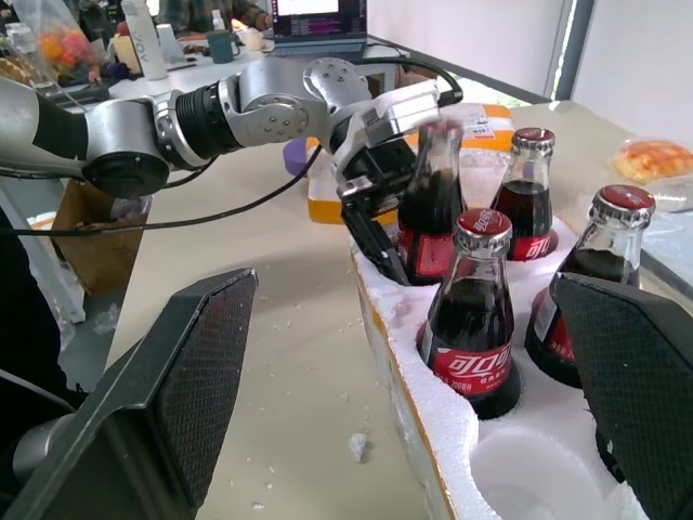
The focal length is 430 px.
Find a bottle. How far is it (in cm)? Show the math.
Position in the image: (470, 315)
Opposite edges: (428, 316), (513, 312)
Apparent span = √((513 - 428)² + (316 - 312)²) = 85 px
Real span ≈ 4.6 cm
Distance = focal length · real span / apparent span = 430 · 4.6 / 85 = 23.3 cm
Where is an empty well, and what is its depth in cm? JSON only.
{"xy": [530, 477], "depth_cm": 21.0}
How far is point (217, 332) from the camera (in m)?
0.08
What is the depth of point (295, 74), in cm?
34.1
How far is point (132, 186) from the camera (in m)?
0.37
